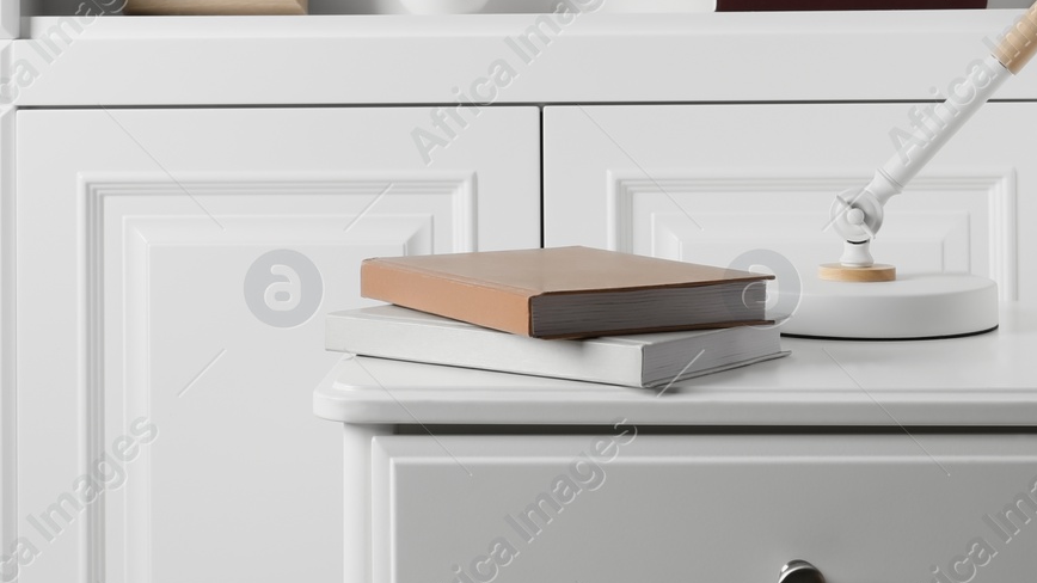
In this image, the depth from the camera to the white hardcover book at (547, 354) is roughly 101.0 cm.
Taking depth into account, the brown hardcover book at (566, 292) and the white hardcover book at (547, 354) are 3.5 cm apart.
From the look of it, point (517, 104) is 134.7 cm from the camera.
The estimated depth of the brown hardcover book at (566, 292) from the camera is 100.8 cm.
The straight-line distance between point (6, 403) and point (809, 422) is 62.5 cm.
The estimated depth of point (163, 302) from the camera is 135.2 cm.
